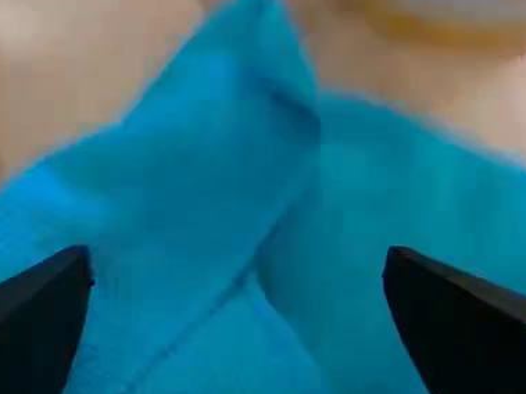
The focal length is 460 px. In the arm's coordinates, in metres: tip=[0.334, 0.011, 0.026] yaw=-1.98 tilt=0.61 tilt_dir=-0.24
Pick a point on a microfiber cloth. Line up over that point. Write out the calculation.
Microfiber cloth: at (239, 199)
Spot straight below the gripper: (253, 279)
Offset right in the picture ≈ -0.003 m
Offset up in the picture ≈ 0.025 m
Picture right, in the arm's axes = (cos(yaw), sin(yaw)) = (cos(-1.98), sin(-1.98)) = (-0.398, -0.917)
Picture up, in the arm's axes = (-sin(yaw), cos(yaw)) = (0.917, -0.398)
Move = offset right × picture right + offset up × picture up = -0.003 × (-0.398, -0.917) + 0.025 × (0.917, -0.398) = (0.024, -0.007) m
New position = tip + move = (0.334, 0.011) + (0.024, -0.007) = (0.358, 0.004) m
Distance to move = √(0.024² + (-0.007)²) = 0.025 m
Lined up to begin with (within 0.02 m)? 0.025 ≥ 0.02, so no
